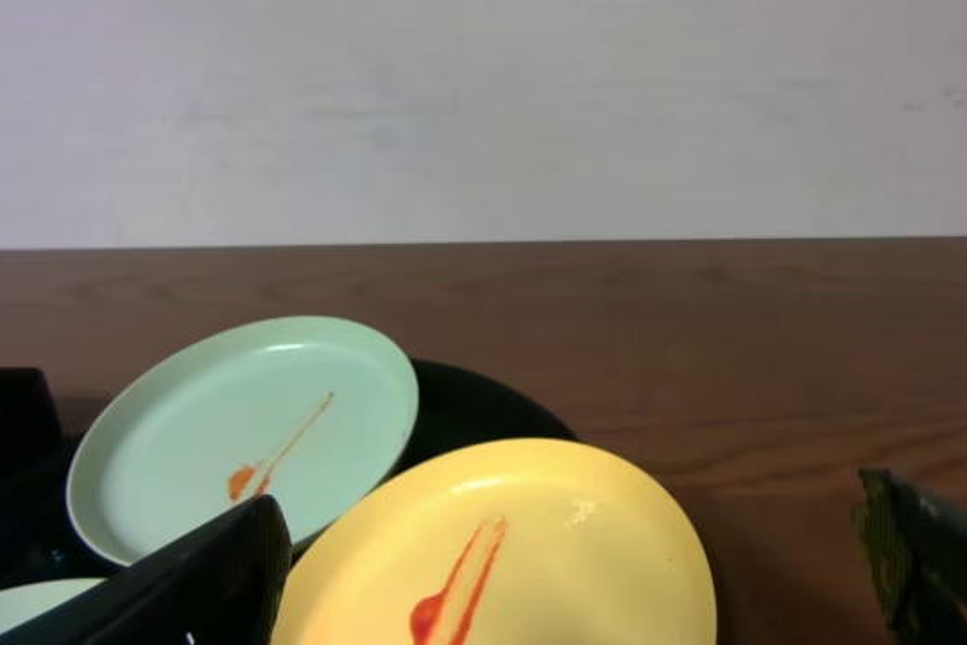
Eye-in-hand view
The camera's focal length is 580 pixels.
> To drag the mint plate seen at (240, 439) away from the centre of the photo, which way should it be pulled, left or right?
left
> Hooking the mint plate seen at (240, 439) and towing it rightward across the picture would take it which way, away from the centre or toward the centre?
toward the centre
